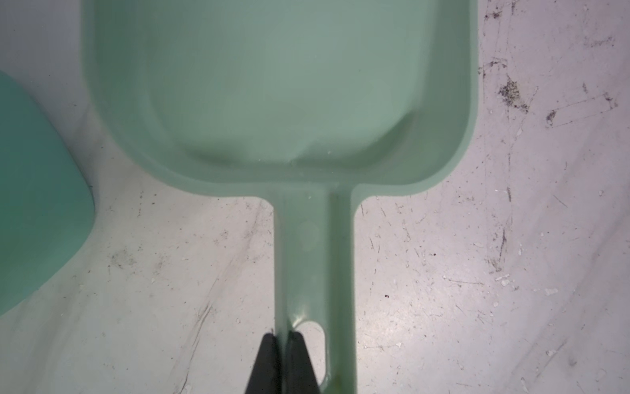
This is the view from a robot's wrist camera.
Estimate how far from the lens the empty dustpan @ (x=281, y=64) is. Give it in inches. 4.6 in.
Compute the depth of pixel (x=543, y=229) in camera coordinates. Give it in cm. 24.1 cm.
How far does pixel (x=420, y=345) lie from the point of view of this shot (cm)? 23.9 cm.
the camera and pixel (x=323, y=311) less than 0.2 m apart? Yes.
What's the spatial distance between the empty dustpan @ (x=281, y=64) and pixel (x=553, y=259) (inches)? 10.3 in.
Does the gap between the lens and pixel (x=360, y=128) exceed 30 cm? No.
